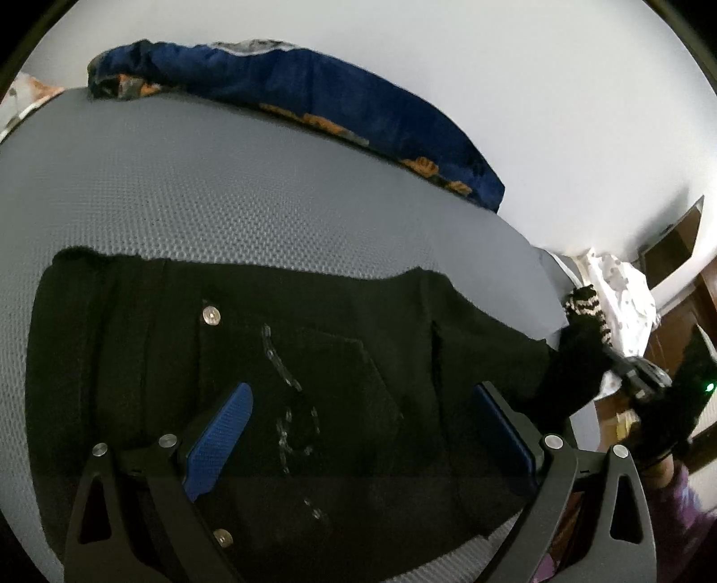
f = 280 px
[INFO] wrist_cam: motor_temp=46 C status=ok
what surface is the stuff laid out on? It's laid out on a grey textured mattress.
What's the range from the camera to the black pants at (x=287, y=372)? Use a full sentence. The range from the camera to the black pants at (x=287, y=372) is 0.147 m.
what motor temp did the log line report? The log reported a motor temp of 46 C.
What's the camera-distance offset of the blue patterned blanket at (x=313, y=94) beyond the grey textured mattress at (x=224, y=193)? Use a full sentence. Measured from the camera, the blue patterned blanket at (x=313, y=94) sits behind the grey textured mattress at (x=224, y=193) by 0.086 m.
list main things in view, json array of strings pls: ["black garment", "grey textured mattress", "blue patterned fabric", "white cloth", "gripper fingers", "person"]
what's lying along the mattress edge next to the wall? a blue patterned fabric item
How far is the grey textured mattress at (x=224, y=193) away from the black pants at (x=287, y=372)? Use a full sentence. The actual distance between the grey textured mattress at (x=224, y=193) and the black pants at (x=287, y=372) is close to 0.170 m.
